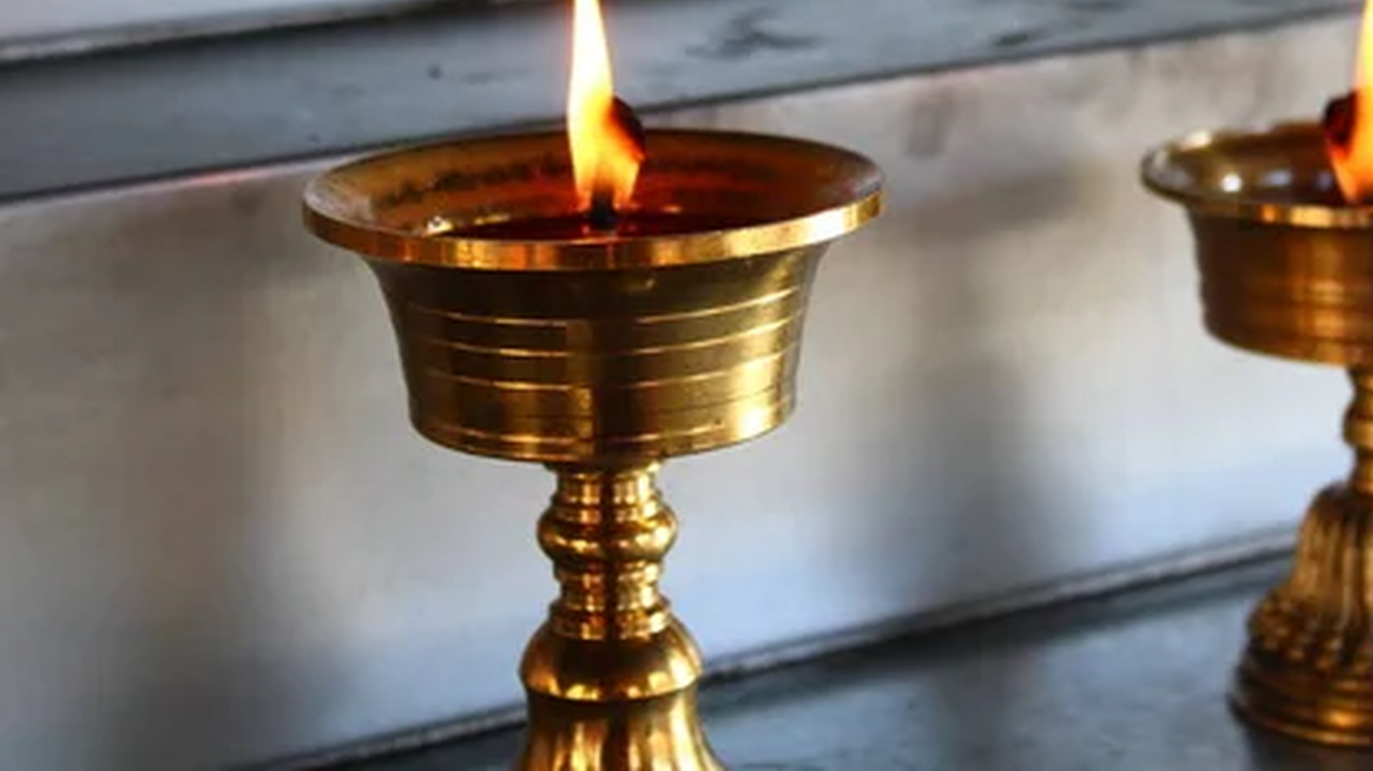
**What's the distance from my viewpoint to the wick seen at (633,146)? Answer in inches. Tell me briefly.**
The depth is 21.9 inches.

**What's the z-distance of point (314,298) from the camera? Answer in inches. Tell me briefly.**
23.6 inches, roughly.

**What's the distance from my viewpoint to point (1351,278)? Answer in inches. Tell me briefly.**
That's 23.2 inches.

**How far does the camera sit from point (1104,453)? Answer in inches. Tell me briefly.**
26.3 inches or so.

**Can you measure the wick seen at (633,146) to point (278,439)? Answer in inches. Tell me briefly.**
Around 2.9 inches.

